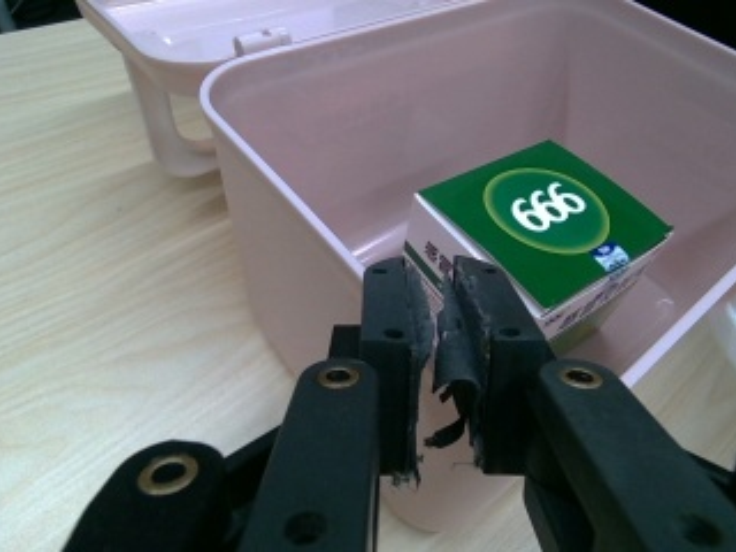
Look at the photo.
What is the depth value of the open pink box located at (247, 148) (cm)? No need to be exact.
I'd estimate 14 centimeters.
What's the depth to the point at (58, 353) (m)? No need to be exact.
Roughly 0.24 meters from the viewpoint.
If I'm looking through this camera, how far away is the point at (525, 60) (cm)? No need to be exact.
Its depth is about 26 centimeters.
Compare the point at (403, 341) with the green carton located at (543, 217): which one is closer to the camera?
Pretty sure it's the point at (403, 341).
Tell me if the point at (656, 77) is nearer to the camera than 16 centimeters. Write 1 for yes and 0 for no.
0
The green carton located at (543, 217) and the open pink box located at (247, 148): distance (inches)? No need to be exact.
The distance is about 5 inches.
